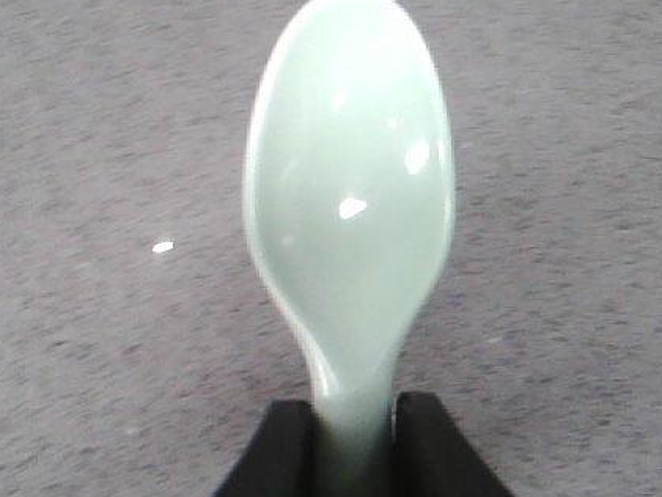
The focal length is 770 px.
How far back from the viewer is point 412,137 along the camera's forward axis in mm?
115

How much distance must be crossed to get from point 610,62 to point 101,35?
0.833 ft

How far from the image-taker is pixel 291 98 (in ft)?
0.38

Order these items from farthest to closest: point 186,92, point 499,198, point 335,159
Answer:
point 186,92 → point 499,198 → point 335,159

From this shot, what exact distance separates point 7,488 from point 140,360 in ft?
0.24

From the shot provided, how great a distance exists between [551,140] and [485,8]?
0.259 ft

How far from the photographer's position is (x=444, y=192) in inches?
4.62

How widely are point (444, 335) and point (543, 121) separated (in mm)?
116

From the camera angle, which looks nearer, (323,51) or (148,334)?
(323,51)

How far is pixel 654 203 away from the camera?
356 millimetres

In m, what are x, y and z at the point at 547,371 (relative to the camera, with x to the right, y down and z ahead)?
(0.094, 0.054, 0.335)

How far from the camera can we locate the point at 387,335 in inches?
4.53

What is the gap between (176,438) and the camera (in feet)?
1.09

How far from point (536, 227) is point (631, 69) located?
3.71 inches

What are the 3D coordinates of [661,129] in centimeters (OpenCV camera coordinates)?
(15.6, -5.6, 36.6)

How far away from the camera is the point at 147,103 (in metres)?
0.39

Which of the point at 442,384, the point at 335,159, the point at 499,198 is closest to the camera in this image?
the point at 335,159

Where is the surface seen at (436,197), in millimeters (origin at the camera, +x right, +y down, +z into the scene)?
(16, -8, 117)

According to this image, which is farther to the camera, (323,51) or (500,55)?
(500,55)

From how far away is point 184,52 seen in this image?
0.40m

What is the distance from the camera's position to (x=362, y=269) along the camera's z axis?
11.4cm

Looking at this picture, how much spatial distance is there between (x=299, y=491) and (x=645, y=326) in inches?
11.23

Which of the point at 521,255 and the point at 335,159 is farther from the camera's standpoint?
the point at 521,255
